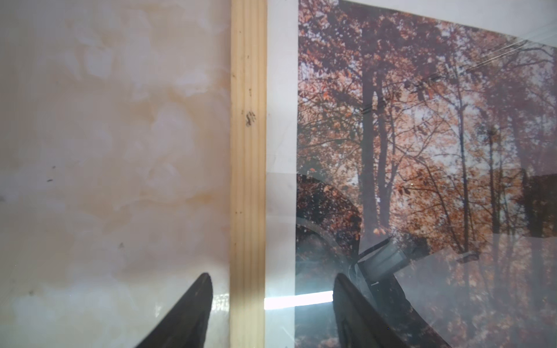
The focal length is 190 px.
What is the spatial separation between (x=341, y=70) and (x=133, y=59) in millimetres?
131

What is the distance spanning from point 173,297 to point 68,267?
0.059m

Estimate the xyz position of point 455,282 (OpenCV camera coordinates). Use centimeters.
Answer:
(14.6, 8.0, 15.4)

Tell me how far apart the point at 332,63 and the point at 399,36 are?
2.25 inches

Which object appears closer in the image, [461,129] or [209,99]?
[209,99]

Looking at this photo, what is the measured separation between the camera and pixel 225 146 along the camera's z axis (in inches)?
4.91

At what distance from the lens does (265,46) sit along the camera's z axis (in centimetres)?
12.5

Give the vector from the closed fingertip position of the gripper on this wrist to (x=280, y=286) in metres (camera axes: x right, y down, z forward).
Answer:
(0.007, 0.021, 0.038)

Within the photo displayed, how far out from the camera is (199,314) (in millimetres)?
78

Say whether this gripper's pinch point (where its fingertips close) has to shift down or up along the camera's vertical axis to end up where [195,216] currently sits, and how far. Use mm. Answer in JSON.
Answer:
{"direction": "up", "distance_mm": 26}

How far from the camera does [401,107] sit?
14.3 cm

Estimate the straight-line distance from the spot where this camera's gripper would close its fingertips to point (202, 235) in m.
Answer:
0.054

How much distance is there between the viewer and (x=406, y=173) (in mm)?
144

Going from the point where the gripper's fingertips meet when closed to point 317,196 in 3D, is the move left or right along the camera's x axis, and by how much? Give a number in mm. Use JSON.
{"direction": "right", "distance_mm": 32}

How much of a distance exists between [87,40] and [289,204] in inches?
5.82

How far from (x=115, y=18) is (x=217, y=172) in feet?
0.332

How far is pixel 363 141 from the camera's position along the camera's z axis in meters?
0.138

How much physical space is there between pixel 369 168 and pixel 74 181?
0.601 feet

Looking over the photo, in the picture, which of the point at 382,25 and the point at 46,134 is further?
the point at 382,25

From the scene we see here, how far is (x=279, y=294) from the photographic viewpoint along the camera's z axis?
13.2 centimetres

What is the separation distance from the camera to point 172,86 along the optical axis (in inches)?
4.67

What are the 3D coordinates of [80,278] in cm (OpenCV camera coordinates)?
(-10.8, 5.6, 11.0)

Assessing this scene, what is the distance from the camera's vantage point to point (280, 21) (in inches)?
4.95

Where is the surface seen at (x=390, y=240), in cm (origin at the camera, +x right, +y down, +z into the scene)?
(8.8, 4.6, 14.3)

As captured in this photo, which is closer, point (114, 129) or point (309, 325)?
point (114, 129)
